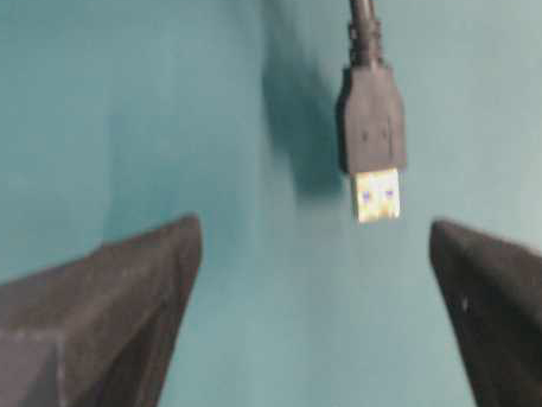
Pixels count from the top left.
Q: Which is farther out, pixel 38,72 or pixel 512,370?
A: pixel 38,72
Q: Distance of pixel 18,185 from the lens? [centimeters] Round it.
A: 20cm
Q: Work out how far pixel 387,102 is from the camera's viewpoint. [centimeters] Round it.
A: 18cm
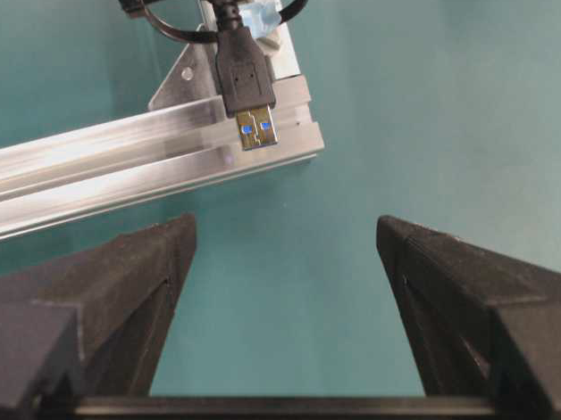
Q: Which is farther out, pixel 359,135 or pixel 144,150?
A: pixel 359,135
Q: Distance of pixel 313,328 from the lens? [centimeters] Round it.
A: 24cm
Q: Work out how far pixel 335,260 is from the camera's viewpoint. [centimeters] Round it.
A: 24cm
